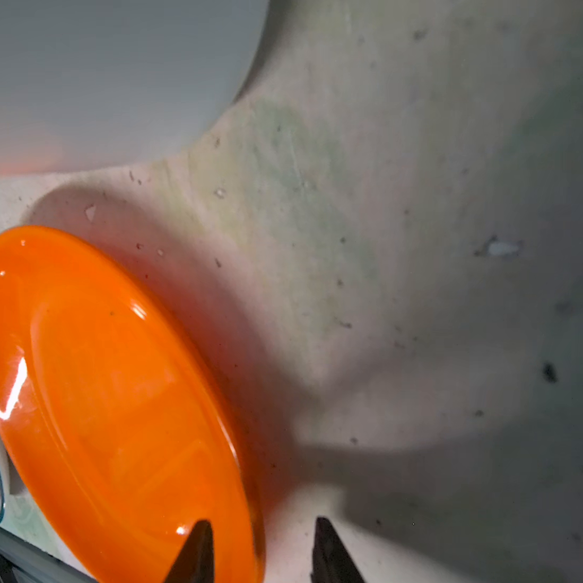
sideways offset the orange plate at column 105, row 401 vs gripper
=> left 0.056 m
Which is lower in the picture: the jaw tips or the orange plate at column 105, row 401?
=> the jaw tips
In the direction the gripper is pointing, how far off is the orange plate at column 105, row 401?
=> 0.049 m
